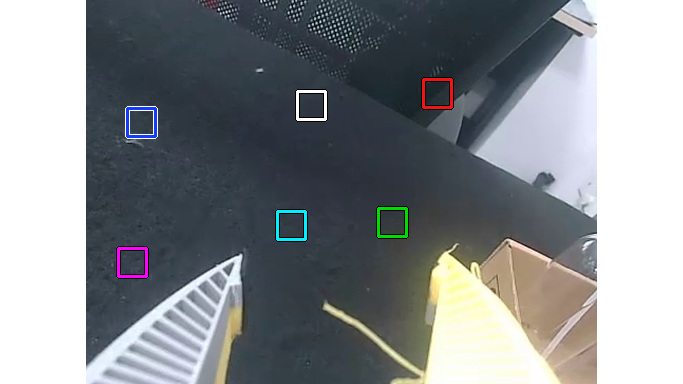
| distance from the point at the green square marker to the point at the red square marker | 23.4 centimetres |
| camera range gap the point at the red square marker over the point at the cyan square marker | 23.0 centimetres |
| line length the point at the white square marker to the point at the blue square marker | 15.8 centimetres |
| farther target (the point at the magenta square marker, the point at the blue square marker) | the point at the blue square marker |
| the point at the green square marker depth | 36.5 centimetres |
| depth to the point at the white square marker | 42.8 centimetres |
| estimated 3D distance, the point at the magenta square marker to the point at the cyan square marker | 10.5 centimetres |
